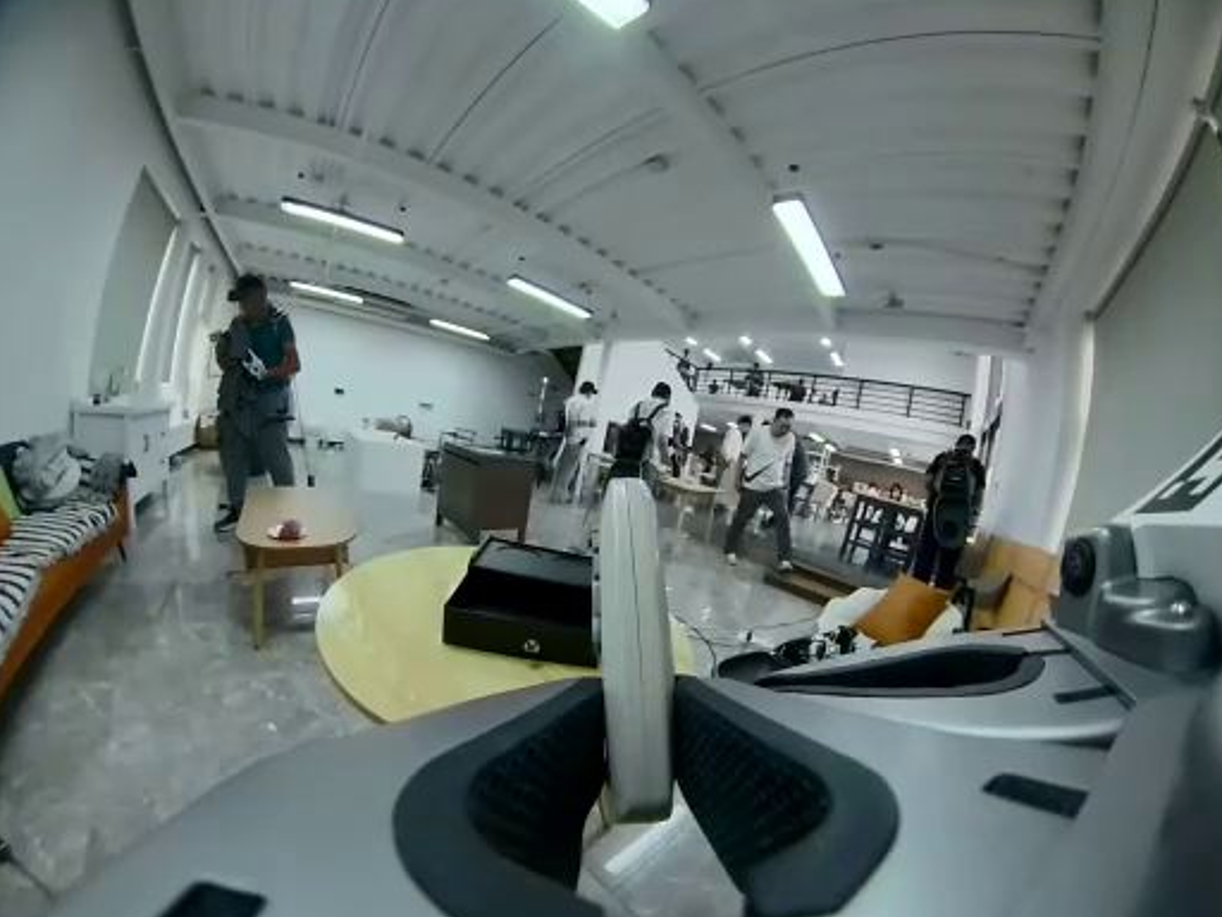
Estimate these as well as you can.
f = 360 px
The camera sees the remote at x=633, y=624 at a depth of 10.3 cm.
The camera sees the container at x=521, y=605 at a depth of 61.3 cm.
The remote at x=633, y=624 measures 2.1 cm across.
